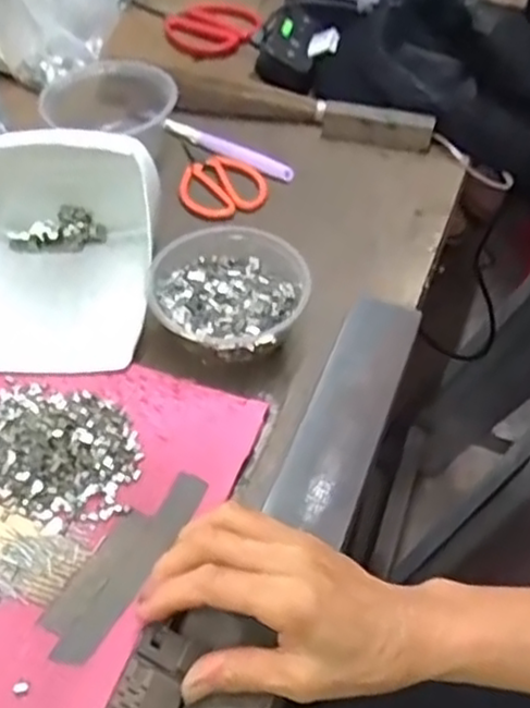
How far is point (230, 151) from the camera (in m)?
0.669
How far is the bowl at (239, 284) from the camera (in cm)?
51.7
